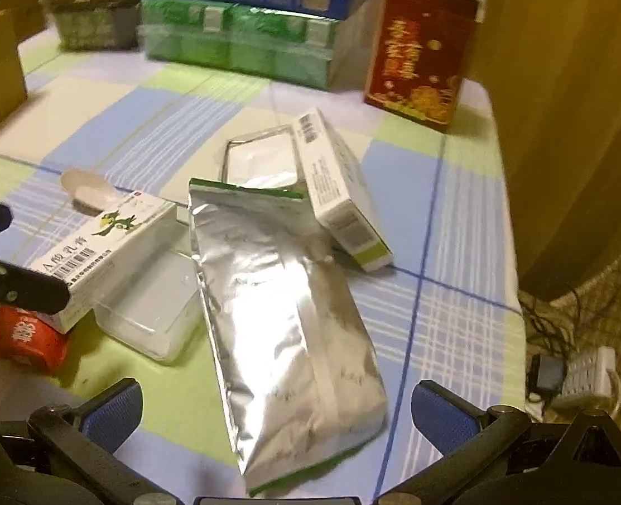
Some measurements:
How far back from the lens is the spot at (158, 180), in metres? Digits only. 0.34
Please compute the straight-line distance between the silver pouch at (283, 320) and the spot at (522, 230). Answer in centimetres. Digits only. 74
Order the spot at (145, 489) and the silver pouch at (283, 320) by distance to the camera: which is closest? spot at (145, 489)
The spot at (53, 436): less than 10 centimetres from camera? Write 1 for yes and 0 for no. 1
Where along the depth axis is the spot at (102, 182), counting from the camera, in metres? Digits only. 0.32
